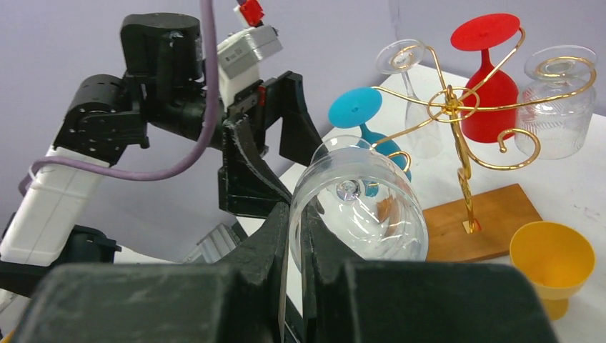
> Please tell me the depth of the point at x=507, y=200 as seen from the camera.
~56.6cm
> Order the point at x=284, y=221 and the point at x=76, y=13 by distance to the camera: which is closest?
the point at x=284, y=221
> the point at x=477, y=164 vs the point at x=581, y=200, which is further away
the point at x=477, y=164
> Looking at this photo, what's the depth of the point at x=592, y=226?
~50.1cm
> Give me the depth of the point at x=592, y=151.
~56.8cm
